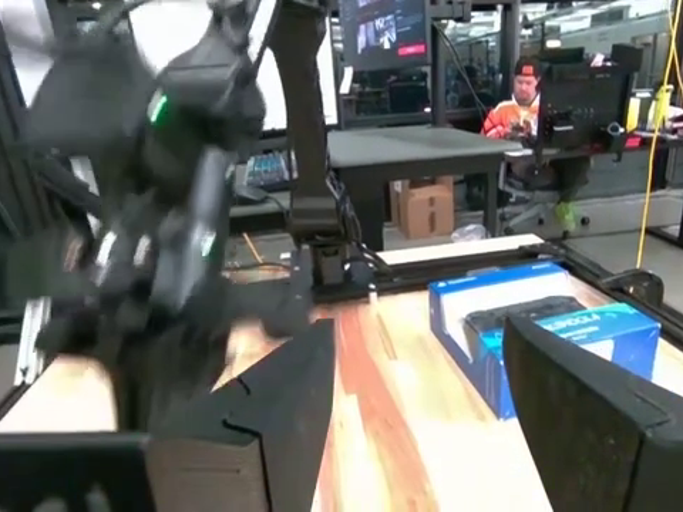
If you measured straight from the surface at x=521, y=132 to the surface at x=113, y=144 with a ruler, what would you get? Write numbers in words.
Two hundred sixty-two centimetres.

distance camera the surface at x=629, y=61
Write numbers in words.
Two hundred centimetres.

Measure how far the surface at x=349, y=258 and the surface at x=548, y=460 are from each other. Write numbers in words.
Sixty-two centimetres.

